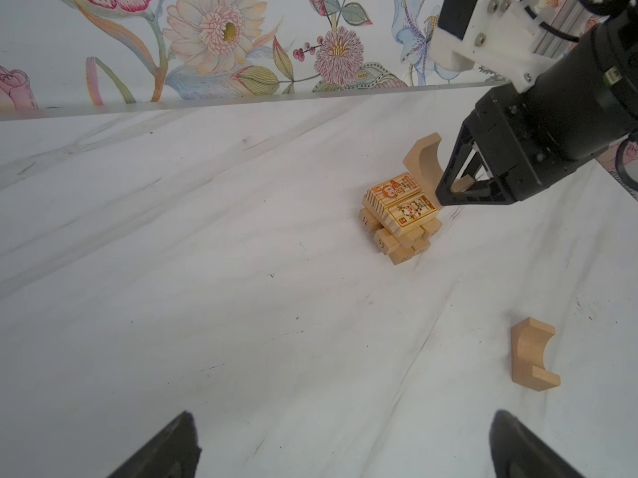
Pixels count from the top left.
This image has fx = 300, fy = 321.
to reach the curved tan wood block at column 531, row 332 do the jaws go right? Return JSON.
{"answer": true}
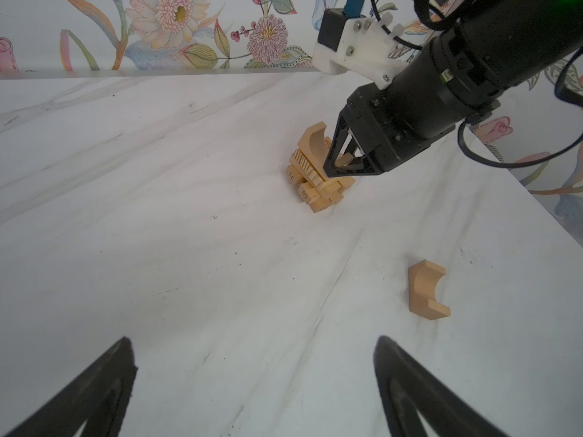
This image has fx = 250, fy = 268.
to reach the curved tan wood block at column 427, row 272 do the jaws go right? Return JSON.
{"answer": true}
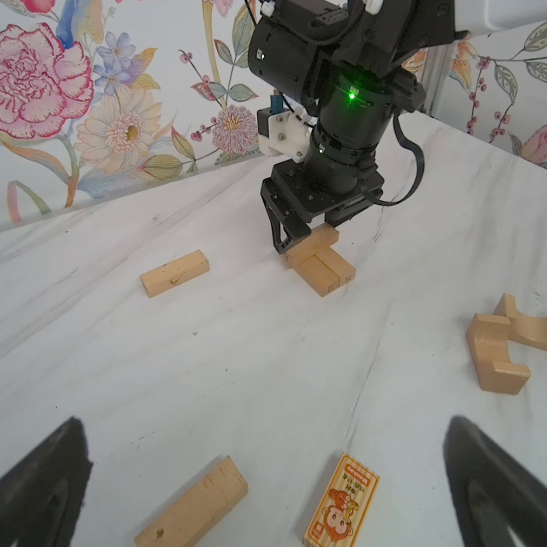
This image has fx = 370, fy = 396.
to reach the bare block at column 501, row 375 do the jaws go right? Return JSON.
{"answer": true}
